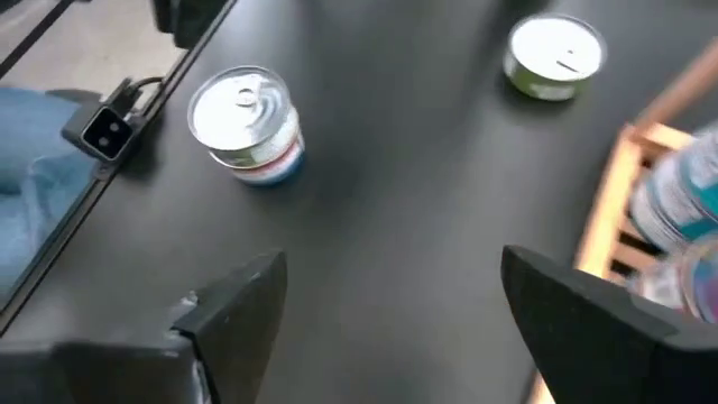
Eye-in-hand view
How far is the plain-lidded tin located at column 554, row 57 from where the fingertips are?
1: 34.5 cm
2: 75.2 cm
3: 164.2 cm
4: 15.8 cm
1
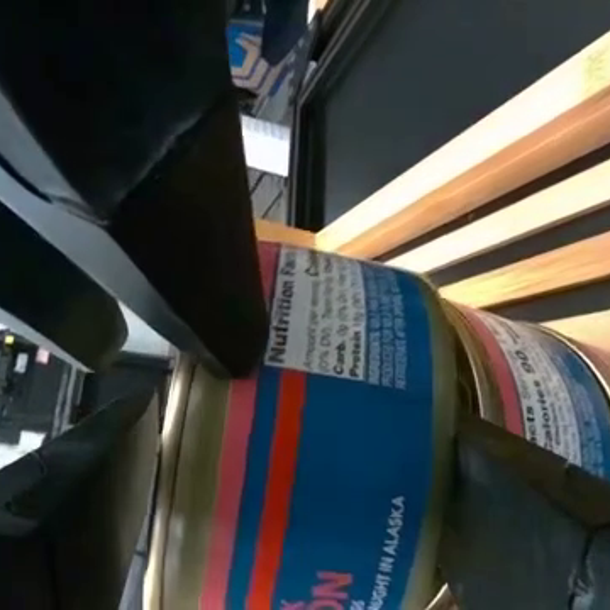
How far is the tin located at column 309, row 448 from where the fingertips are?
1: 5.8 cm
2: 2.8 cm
2
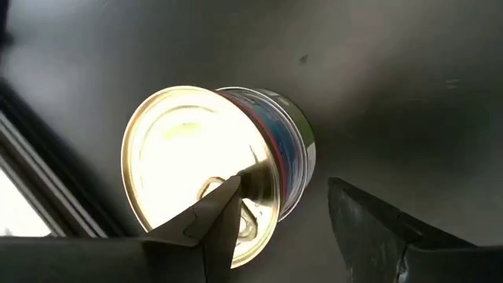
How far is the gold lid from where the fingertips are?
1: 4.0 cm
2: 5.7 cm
1
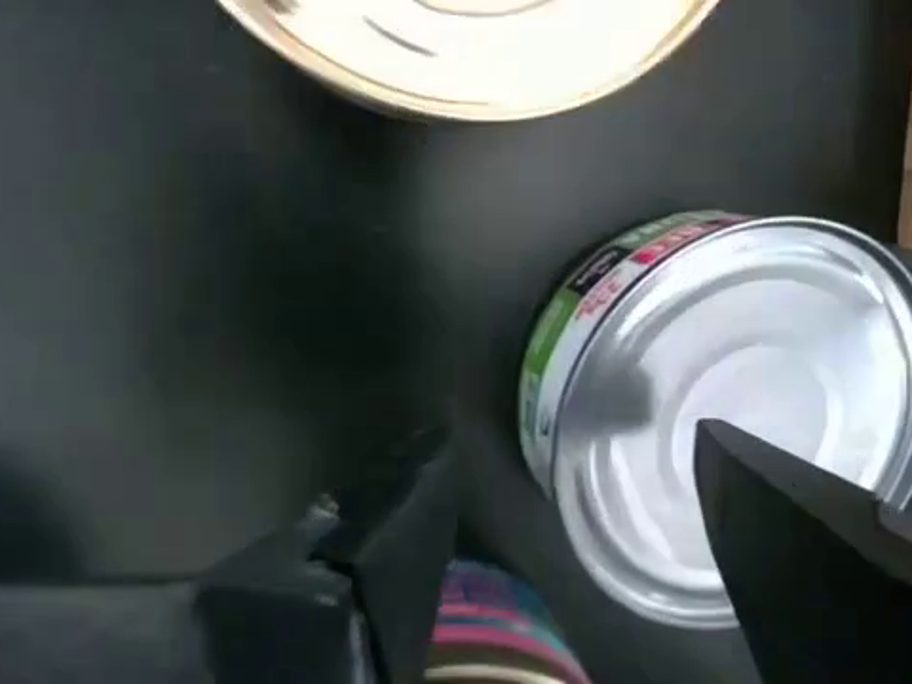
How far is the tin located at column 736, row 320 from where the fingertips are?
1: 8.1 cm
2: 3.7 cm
2
